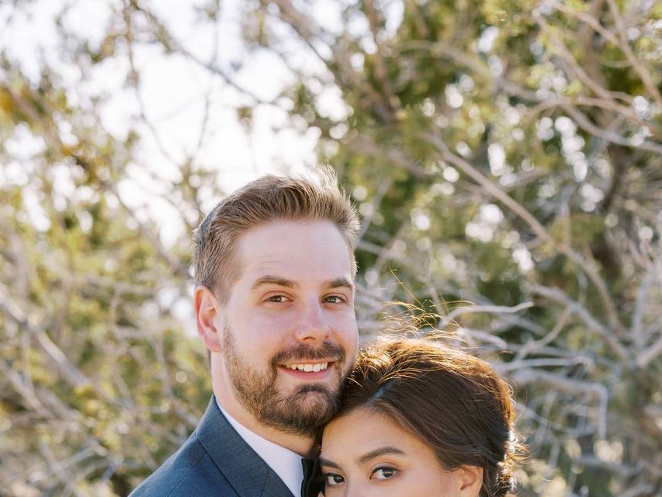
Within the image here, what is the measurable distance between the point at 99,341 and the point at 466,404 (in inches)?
241

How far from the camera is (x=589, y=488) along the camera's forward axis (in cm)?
645

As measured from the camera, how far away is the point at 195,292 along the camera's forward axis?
105 inches

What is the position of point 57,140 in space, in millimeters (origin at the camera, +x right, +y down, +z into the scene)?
(-1755, -689, 5779)

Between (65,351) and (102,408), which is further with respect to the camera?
(65,351)

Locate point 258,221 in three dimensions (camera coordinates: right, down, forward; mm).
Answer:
(-203, -75, 2532)

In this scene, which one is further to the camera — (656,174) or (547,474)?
(656,174)

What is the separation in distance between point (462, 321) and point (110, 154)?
2615 millimetres

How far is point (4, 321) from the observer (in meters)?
7.83

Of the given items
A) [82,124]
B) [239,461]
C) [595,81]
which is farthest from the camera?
[82,124]

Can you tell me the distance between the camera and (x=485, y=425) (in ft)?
9.15

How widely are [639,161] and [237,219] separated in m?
5.50

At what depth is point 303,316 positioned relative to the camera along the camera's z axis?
2.43 m

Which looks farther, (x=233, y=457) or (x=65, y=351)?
(x=65, y=351)

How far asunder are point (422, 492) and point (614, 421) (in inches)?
177

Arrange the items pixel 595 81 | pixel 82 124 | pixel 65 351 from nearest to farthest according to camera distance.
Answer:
pixel 595 81 → pixel 82 124 → pixel 65 351

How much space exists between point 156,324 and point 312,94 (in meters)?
2.02

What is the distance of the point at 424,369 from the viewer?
2.79 meters

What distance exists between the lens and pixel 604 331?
18.1ft

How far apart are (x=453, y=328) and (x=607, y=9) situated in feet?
8.71

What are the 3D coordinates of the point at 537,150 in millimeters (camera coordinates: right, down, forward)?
(1431, -680, 6242)

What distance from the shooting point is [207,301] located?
8.62ft

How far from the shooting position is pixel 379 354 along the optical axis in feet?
9.55
